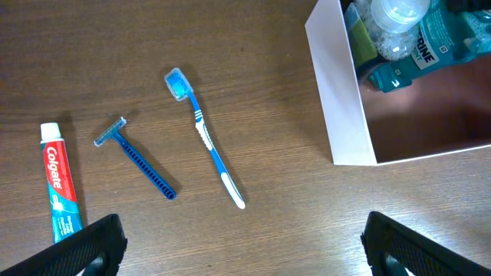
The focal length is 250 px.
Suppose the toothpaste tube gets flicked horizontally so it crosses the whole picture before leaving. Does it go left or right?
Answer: right
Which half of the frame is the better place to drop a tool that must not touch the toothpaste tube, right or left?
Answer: right
